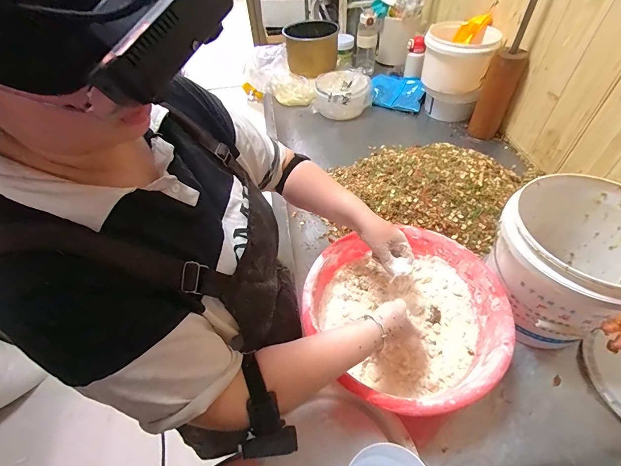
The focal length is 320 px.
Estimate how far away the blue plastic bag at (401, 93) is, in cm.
129.5
